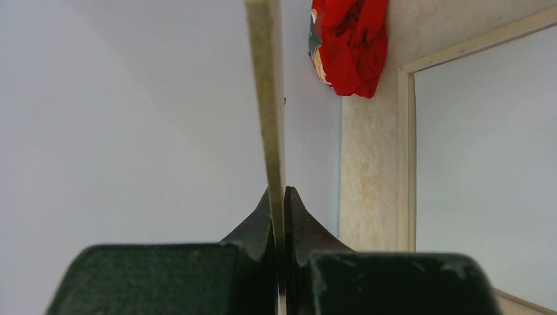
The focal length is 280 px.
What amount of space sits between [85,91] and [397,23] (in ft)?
1.853

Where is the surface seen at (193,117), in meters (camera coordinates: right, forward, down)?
(-0.177, 0.560, -0.079)

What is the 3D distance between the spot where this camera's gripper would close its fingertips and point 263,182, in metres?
0.472

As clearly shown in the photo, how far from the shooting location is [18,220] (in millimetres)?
462

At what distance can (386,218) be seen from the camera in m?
0.518

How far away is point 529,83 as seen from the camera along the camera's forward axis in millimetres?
319

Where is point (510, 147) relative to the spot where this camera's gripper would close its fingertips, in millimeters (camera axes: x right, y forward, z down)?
(272, 187, -31)

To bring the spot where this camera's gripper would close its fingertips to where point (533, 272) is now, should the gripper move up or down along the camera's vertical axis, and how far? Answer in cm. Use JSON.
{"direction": "down", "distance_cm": 10.9}

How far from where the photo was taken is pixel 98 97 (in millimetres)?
500

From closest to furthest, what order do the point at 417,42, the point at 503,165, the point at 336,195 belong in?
the point at 503,165 < the point at 417,42 < the point at 336,195

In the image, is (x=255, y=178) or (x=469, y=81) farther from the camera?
(x=255, y=178)

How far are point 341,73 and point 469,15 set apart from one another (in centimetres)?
22.0

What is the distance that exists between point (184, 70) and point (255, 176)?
255mm

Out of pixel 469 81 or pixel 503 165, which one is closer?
pixel 503 165

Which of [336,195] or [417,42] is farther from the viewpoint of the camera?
[336,195]

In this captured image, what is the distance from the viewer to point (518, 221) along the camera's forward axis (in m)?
0.326

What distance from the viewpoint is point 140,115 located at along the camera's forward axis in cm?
52.6

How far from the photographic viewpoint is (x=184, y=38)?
55.0 cm

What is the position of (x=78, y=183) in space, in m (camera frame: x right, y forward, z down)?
(-0.359, 0.492, 0.045)

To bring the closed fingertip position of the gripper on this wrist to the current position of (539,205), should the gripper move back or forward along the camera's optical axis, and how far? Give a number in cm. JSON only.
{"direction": "forward", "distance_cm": 16.0}

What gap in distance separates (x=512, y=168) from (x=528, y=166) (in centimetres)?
1.7

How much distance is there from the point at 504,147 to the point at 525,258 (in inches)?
5.05

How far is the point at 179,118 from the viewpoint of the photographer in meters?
0.551

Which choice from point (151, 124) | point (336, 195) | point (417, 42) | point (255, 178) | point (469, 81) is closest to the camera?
point (469, 81)

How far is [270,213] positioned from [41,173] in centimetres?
54.8

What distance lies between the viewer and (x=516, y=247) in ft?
1.073

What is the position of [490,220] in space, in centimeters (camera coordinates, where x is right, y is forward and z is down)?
(26.1, 35.4, 8.0)
